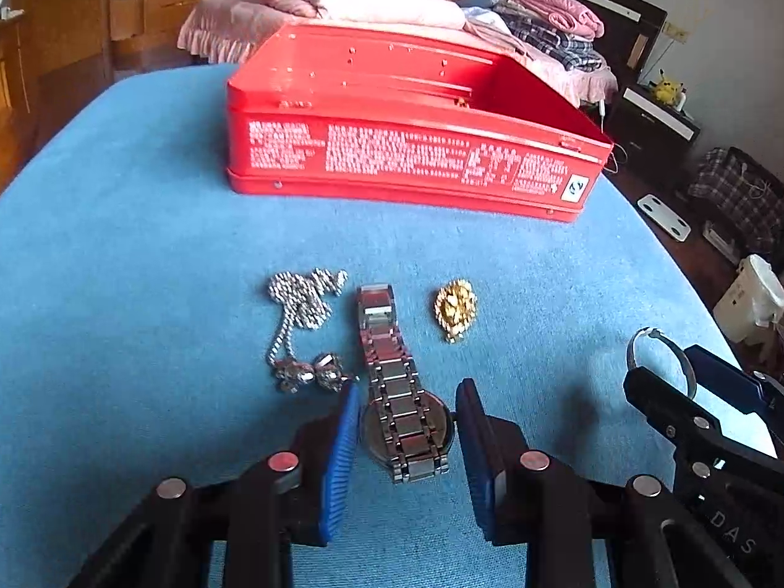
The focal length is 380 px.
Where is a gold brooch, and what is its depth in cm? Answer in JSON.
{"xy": [455, 308], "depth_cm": 17.2}
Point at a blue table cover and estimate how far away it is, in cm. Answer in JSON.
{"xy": [99, 273], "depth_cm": 14.6}
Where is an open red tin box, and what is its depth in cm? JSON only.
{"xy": [408, 131], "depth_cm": 19.2}
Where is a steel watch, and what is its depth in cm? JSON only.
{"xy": [399, 397], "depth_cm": 11.6}
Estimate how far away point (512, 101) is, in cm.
34.7
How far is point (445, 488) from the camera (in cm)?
12.1
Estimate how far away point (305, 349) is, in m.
0.149
